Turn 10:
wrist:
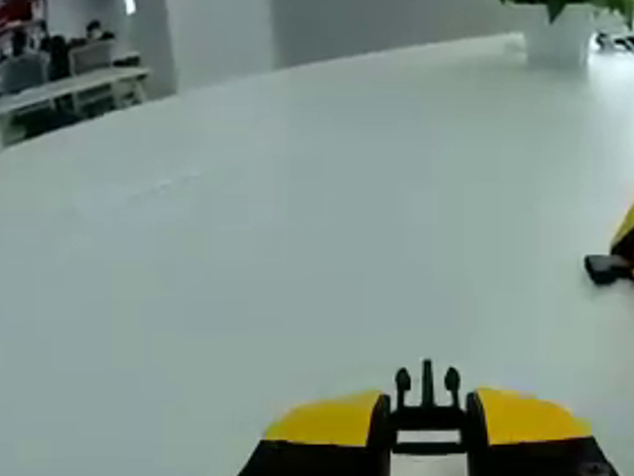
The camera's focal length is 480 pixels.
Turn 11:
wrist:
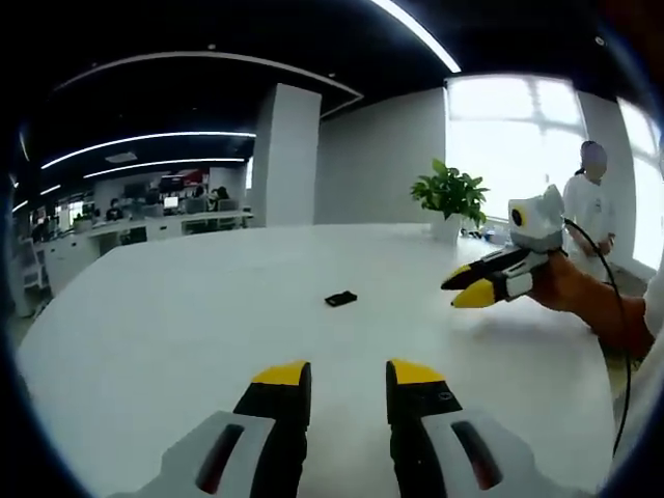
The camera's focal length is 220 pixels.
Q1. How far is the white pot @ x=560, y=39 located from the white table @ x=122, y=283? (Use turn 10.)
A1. Close to 830mm.

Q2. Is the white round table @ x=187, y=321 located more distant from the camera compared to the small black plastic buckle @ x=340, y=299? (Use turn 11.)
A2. no

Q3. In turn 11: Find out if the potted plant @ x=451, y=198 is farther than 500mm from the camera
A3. yes

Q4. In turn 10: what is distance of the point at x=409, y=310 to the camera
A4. Around 210mm.

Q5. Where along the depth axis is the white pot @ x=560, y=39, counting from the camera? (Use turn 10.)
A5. Somewhere near 740mm.

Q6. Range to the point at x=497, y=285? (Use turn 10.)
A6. Looks like 217mm.

